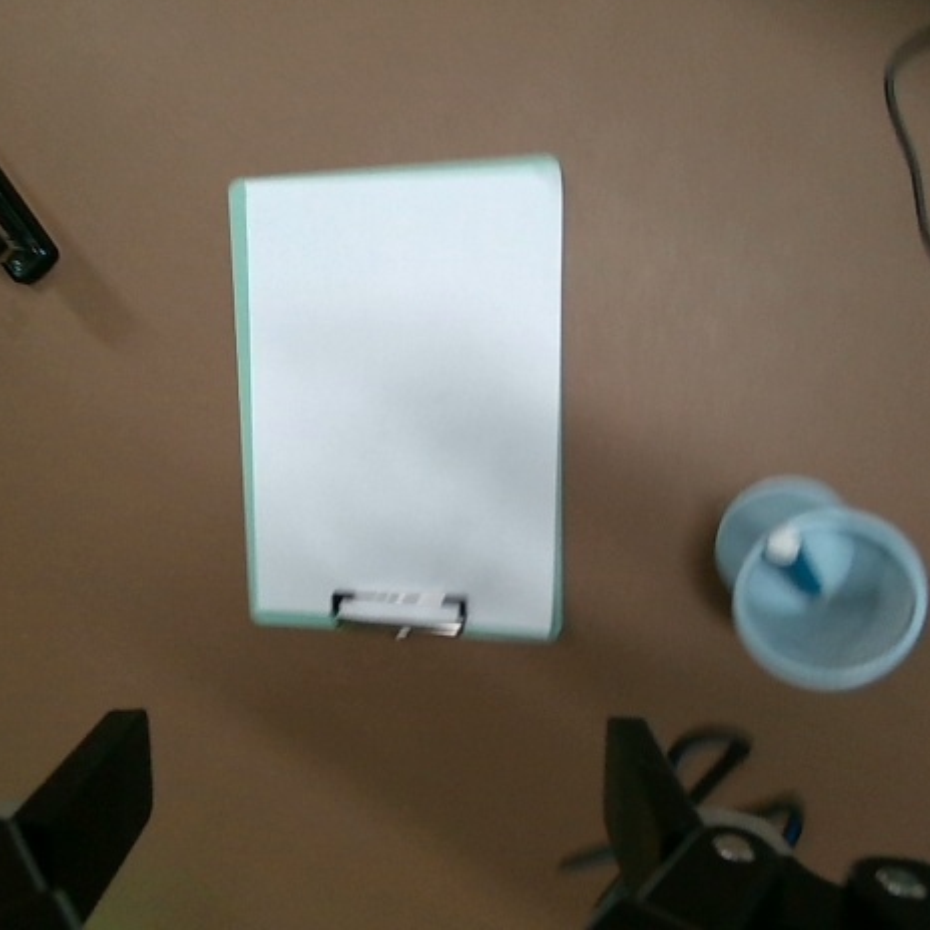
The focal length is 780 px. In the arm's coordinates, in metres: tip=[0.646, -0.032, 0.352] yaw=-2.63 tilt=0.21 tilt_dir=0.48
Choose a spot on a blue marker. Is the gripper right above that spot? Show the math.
Blue marker: pixel (784, 550)
Spot straight below the gripper: (528, 485)
Gap right in the picture ≈ 0.133 m
Gap up in the picture ≈ -0.013 m
Picture right, in the arm's axes = (cos(yaw), sin(yaw)) = (cos(-2.63), sin(-2.63)) = (-0.872, -0.490)
Picture up, in the arm's axes = (-sin(yaw), cos(yaw)) = (0.490, -0.872)
Move = gap right × picture right + gap up × picture up = 0.133 × (-0.872, -0.490) + (-0.013) × (0.490, -0.872) = (-0.122, -0.054) m
New position = tip + move = (0.646, -0.032) + (-0.122, -0.054) = (0.524, -0.086) m
Length of the move = √((-0.122)² + (-0.054)²) = 0.133 m
Lined up (within 0.02 m)? 0.133 ≥ 0.02, so no
